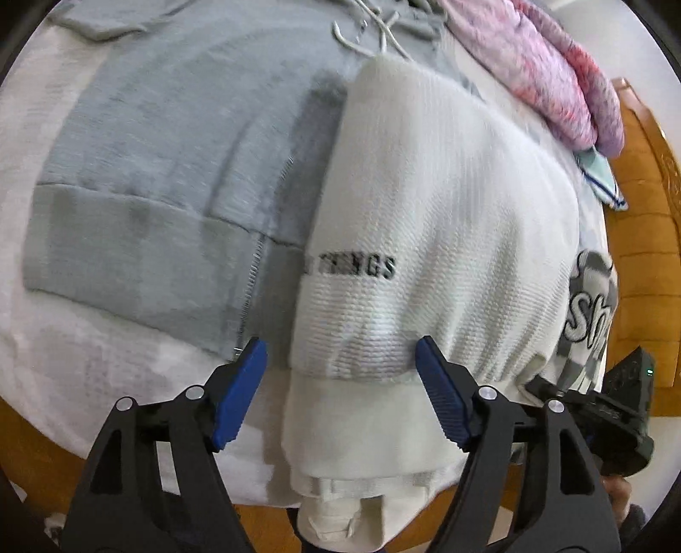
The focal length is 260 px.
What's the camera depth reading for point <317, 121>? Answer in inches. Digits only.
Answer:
7.5
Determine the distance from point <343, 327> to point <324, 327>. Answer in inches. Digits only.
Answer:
0.4
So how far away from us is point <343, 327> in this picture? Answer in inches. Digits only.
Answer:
4.9
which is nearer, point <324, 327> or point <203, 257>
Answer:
point <324, 327>
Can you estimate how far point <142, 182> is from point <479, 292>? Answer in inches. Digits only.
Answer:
9.2
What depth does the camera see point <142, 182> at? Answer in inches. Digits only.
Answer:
5.2
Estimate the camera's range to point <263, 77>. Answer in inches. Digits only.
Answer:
6.7
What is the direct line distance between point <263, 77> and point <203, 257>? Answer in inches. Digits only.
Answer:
6.4
